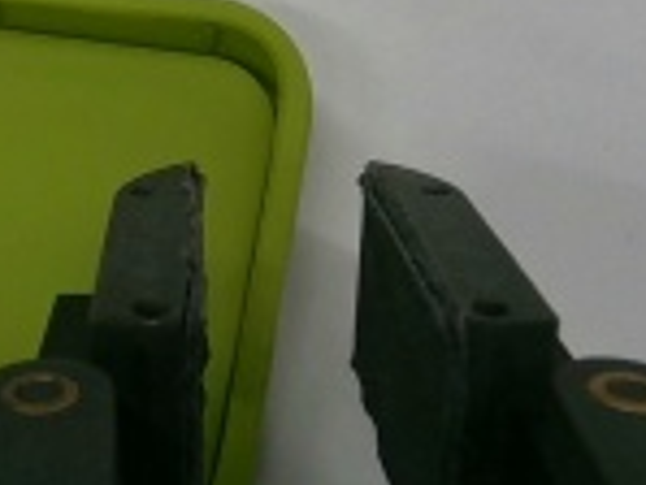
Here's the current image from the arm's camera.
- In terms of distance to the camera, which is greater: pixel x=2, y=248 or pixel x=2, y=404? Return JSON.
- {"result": "pixel x=2, y=248"}
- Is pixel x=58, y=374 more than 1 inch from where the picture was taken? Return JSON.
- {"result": true}
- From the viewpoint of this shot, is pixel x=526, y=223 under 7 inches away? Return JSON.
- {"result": true}
